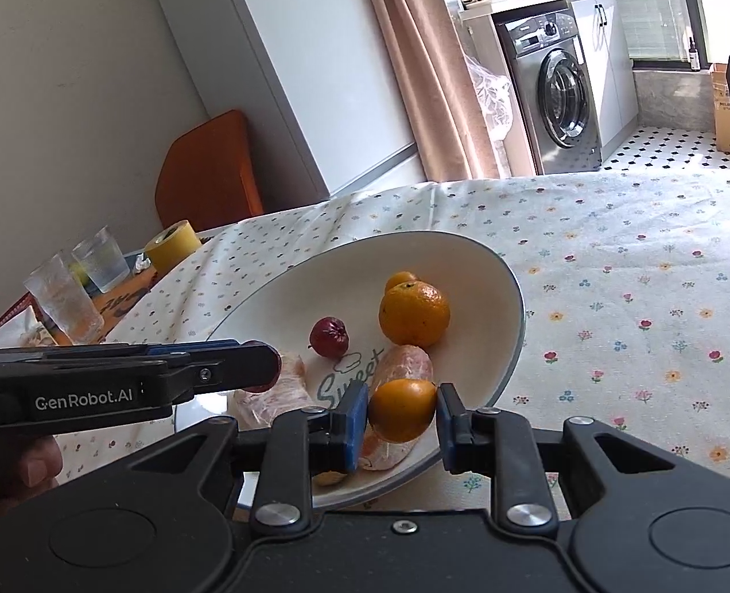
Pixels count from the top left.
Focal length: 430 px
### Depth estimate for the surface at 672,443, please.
13.8 centimetres.

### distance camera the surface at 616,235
26.2 centimetres.

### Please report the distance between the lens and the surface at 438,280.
26.1 centimetres.

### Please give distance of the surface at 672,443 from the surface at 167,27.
158.7 centimetres.

